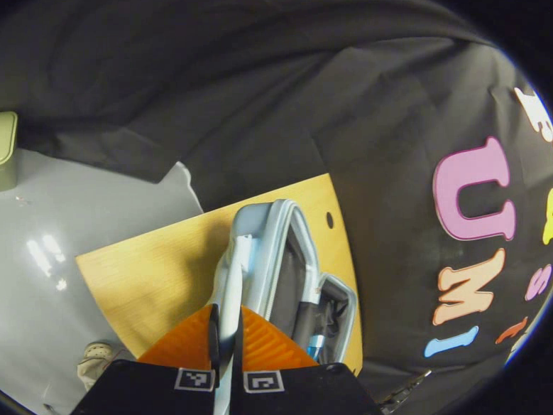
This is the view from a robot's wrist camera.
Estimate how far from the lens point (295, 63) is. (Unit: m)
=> 0.574 m.
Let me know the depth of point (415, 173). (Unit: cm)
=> 58.5 cm.
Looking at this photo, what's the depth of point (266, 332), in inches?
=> 4.2 in.
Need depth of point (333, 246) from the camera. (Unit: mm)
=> 657 mm.
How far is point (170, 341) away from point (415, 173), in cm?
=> 71.6 cm.
